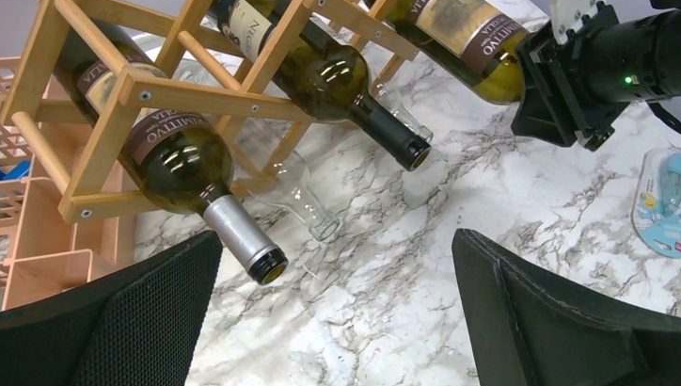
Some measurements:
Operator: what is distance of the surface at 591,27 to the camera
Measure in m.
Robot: 0.296 meters
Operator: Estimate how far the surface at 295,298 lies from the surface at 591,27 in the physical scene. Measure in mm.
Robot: 362 millimeters
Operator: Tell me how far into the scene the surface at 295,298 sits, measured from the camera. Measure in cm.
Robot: 43.5 centimeters
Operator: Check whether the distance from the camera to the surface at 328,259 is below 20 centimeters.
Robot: No
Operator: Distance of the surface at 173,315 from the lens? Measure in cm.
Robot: 11.2 centimeters
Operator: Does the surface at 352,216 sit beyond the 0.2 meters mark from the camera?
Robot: Yes
